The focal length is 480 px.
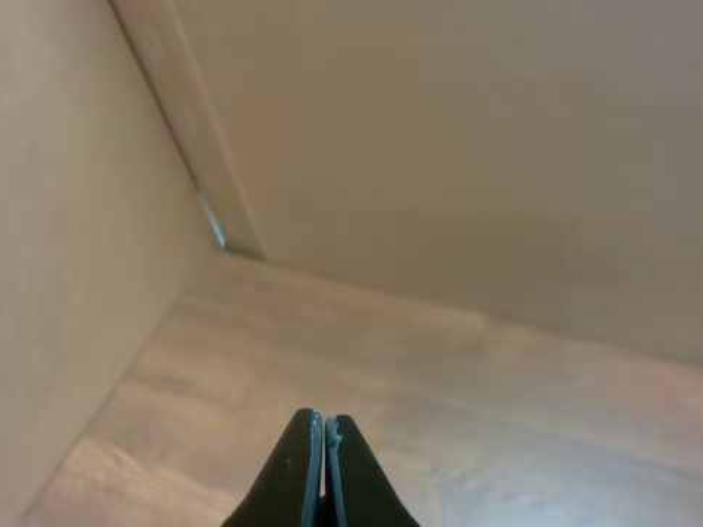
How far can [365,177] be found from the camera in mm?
602

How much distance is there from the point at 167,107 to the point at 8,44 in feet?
0.670

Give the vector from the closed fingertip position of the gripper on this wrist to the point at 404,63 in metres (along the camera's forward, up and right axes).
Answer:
(0.369, 0.228, 0.057)

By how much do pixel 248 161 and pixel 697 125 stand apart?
498 mm

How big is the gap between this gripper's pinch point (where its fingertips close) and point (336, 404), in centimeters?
59.3

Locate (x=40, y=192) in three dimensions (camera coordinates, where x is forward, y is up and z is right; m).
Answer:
(0.500, 0.078, -0.341)

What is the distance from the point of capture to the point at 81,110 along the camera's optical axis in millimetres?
525

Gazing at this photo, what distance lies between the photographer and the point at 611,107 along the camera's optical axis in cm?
43.6

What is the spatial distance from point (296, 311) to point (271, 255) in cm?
11.4

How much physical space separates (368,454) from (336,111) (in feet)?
1.647

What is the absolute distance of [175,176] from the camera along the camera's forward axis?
0.713m

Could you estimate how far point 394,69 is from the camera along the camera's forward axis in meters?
0.471

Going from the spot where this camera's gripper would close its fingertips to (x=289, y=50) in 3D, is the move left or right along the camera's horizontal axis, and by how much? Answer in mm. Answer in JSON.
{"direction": "left", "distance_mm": 59}

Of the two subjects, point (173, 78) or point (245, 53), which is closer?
point (245, 53)

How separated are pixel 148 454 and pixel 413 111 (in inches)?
21.72

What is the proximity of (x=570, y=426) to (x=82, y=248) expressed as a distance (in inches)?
26.21

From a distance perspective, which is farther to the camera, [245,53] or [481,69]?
[245,53]

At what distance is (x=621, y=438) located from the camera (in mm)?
619

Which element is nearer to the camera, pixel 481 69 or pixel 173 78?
pixel 481 69

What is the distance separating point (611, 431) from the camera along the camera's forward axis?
2.057 ft

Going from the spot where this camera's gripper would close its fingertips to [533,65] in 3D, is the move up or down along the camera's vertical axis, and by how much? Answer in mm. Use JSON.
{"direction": "up", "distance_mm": 209}

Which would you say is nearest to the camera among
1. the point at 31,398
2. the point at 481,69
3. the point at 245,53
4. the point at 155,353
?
the point at 481,69

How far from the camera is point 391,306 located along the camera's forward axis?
0.774 m

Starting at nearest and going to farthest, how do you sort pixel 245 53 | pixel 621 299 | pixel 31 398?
pixel 245 53
pixel 31 398
pixel 621 299

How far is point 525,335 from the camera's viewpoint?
726mm

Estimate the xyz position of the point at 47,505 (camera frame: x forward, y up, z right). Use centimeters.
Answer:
(58.5, -31.2, -39.1)

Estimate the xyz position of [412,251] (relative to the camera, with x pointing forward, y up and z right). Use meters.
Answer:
(0.687, 0.018, 0.086)
